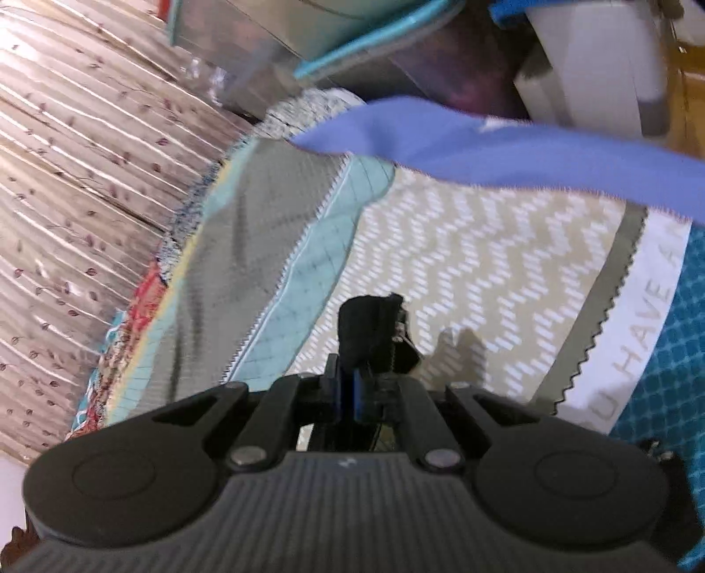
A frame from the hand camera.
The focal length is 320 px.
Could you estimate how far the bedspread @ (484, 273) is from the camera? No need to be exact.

I'd estimate 27 centimeters.

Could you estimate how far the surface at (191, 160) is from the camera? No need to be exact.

I'd estimate 106 centimeters.

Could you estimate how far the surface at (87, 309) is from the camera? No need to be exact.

I'd estimate 101 centimeters.

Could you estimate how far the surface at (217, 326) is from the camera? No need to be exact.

I'd estimate 56 centimeters.

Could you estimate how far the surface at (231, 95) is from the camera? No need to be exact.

I'd estimate 98 centimeters.

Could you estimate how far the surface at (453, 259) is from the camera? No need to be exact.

I'd estimate 31 centimeters.

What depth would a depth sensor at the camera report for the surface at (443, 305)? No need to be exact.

Close to 30 centimeters.

